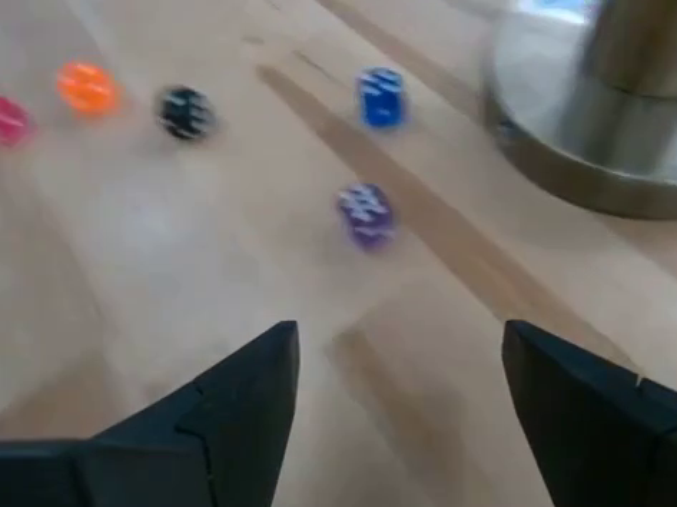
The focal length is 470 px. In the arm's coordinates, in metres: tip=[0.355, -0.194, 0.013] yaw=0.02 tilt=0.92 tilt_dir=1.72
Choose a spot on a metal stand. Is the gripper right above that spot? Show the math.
Metal stand: at (654, 106)
Where the gripper would land: (418, 370)
Offset right in the image ≈ 0.074 m
Offset up in the image ≈ 0.066 m
Image right, in the arm's axes = (cos(yaw), sin(yaw)) = (cos(0.02), sin(0.02)) = (1.000, 0.020)
Image up, in the arm's axes = (-sin(yaw), cos(yaw)) = (-0.020, 1.000)
Move = offset right · image right + offset up · image up = 0.074 · (1.000, 0.020) + 0.066 · (-0.020, 1.000) = (0.073, 0.067) m
Target = tip + move = (0.355, -0.194) + (0.073, 0.067) = (0.428, -0.127) m
Length of the move = √(0.073² + 0.067²) = 0.099 m
Lined up (within 0.02 m)? 0.099 ≥ 0.02, so no
